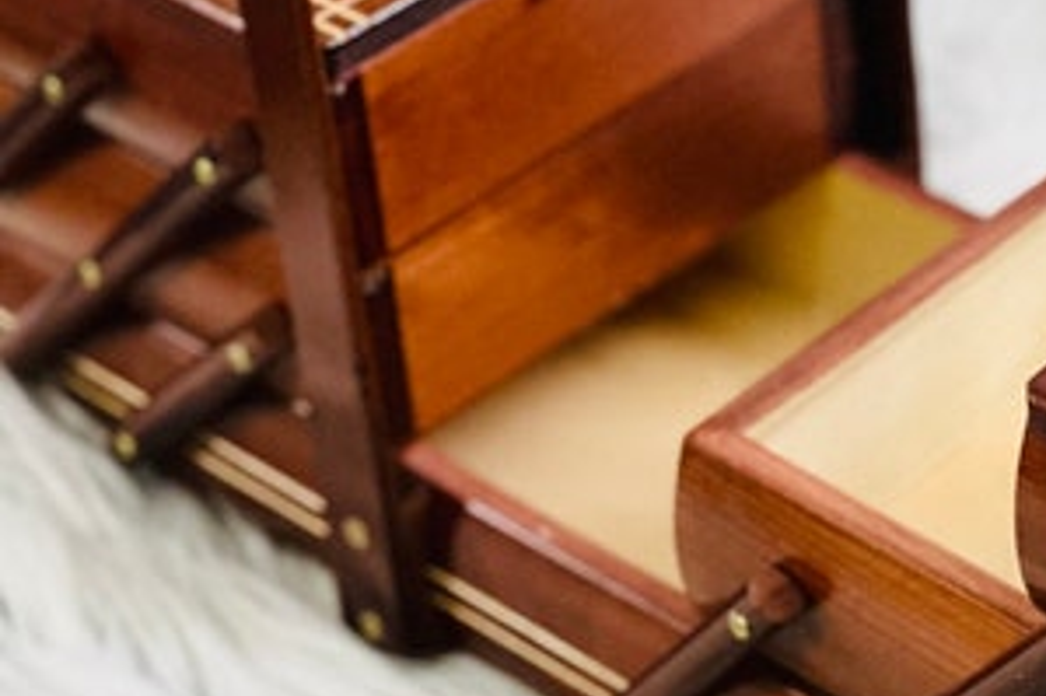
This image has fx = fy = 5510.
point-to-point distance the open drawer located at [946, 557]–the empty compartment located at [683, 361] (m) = 0.22
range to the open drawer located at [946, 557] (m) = 1.28
